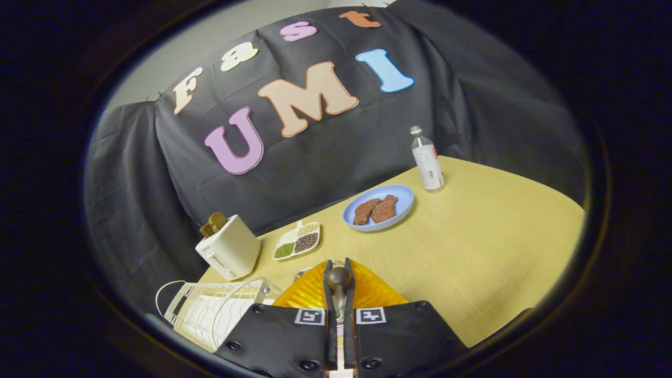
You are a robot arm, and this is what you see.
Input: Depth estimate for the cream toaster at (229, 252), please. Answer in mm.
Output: The camera is 369 mm from the cream toaster at (229, 252).
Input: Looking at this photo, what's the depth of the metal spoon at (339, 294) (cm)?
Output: Approximately 9.1 cm.
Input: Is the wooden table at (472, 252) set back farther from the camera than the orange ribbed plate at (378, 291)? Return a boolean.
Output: true
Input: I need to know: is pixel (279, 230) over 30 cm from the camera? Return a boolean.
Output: true
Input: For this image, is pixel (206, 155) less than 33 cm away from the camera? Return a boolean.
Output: false
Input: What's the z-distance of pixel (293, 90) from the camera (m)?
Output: It's roughly 0.579 m from the lens.
